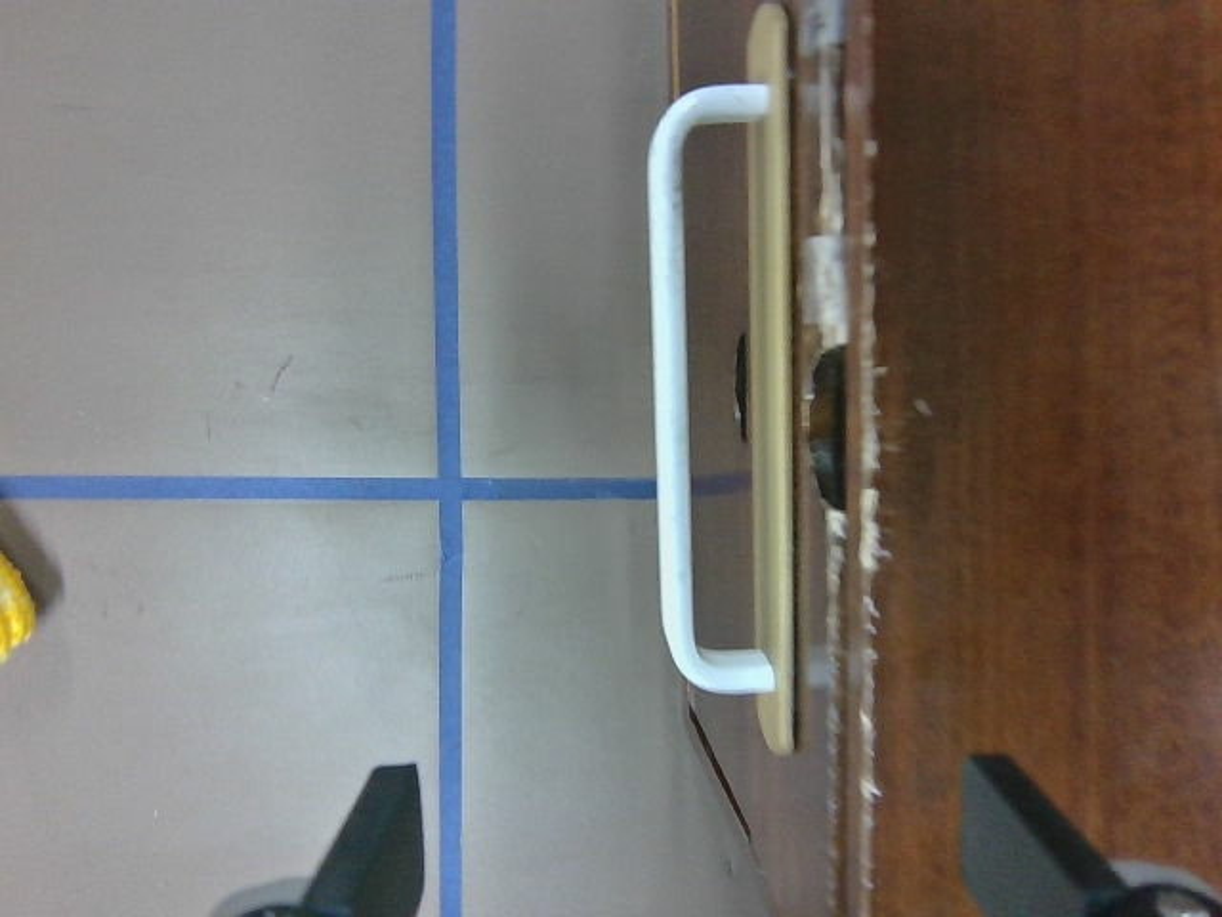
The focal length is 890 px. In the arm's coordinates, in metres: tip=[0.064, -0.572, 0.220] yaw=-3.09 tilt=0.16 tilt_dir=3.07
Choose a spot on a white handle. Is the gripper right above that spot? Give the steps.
White handle: at (715, 669)
Going straight down, the gripper lands at: (560, 519)
Gap right in the picture ≈ 0.029 m
Gap up in the picture ≈ -0.014 m
Picture right, in the arm's axes = (cos(yaw), sin(yaw)) = (cos(-3.09), sin(-3.09)) = (-0.999, -0.052)
Picture up, in the arm's axes = (-sin(yaw), cos(yaw)) = (0.052, -0.999)
Move = gap right × picture right + gap up × picture up = 0.029 × (-0.999, -0.052) + (-0.014) × (0.052, -0.999) = (-0.030, 0.012) m
Target = tip + move = (0.064, -0.572) + (-0.030, 0.012) = (0.034, -0.560) m
Distance to move = √((-0.030)² + 0.012²) = 0.032 m
Lined up (within 0.02 m)? 0.032 ≥ 0.02, so no
